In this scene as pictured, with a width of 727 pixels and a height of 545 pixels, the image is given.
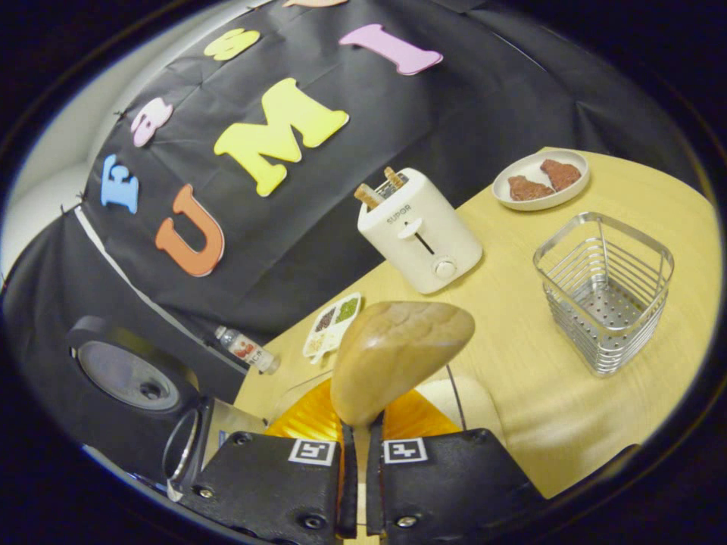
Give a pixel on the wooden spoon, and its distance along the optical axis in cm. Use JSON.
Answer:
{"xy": [392, 356], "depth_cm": 7.3}

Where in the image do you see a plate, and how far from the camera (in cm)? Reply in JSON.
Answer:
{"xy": [539, 180], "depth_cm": 36.1}

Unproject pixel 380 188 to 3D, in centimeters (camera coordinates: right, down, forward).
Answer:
(3.1, -17.2, 41.5)

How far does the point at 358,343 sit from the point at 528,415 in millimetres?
197

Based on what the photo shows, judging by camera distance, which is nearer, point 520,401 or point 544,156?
point 520,401

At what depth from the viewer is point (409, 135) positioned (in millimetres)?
537

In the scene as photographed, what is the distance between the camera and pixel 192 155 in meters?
0.59

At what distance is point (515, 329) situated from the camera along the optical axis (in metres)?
0.23

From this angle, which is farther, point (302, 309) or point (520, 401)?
point (302, 309)

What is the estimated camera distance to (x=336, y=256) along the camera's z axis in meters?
0.72

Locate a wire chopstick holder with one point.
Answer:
[602, 291]

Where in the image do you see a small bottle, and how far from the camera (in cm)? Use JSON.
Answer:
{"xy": [245, 350], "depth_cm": 53.6}

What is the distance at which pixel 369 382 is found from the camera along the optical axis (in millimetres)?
78

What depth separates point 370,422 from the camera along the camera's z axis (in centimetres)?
8.8

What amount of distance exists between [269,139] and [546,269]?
2.457ft

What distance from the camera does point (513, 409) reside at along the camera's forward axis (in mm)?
156

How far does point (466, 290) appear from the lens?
1.121ft

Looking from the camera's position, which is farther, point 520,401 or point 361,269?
point 361,269

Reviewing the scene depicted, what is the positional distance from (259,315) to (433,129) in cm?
88.9

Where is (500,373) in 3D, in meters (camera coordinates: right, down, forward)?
(0.140, 0.115, 0.199)

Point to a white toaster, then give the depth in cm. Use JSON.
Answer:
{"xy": [419, 231], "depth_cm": 31.8}

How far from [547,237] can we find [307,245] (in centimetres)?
61.4
